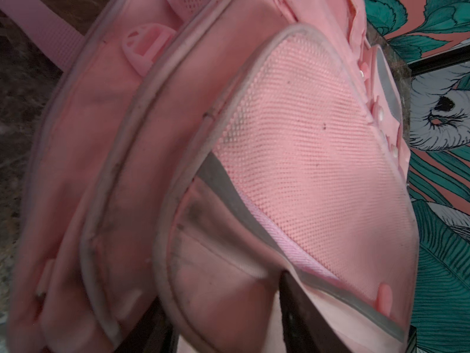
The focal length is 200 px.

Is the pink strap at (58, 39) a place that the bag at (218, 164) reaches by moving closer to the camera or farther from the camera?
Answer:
farther
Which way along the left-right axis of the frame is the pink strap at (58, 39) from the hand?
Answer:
left
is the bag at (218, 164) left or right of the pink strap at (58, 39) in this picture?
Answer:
right
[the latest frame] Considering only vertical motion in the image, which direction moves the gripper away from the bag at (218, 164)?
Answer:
down
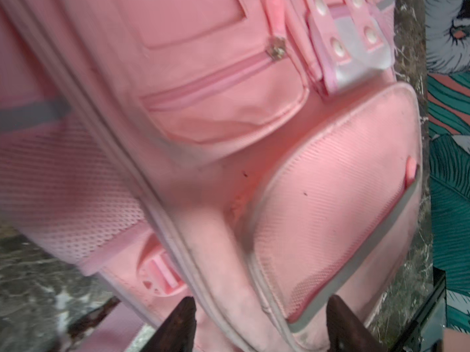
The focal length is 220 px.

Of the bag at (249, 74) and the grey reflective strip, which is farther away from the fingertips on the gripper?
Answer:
the bag
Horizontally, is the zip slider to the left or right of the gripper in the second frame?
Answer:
right
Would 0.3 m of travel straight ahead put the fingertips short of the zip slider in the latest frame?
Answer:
no
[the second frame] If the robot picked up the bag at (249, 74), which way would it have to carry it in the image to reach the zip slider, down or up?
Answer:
up
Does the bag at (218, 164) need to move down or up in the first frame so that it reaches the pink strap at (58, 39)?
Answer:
up
